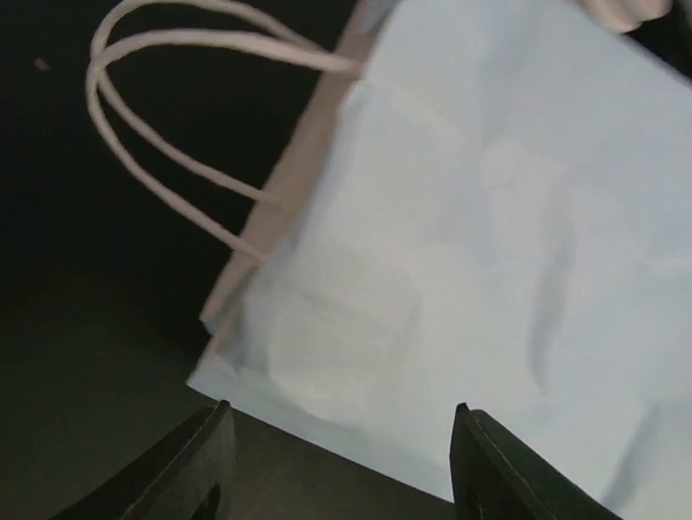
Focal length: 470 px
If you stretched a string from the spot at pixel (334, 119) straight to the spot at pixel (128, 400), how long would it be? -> 14.5 centimetres.
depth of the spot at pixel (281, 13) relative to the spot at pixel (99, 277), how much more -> 8.1 centimetres.
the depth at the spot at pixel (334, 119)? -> 15.1 centimetres.
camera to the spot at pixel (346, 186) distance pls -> 15.2 centimetres.
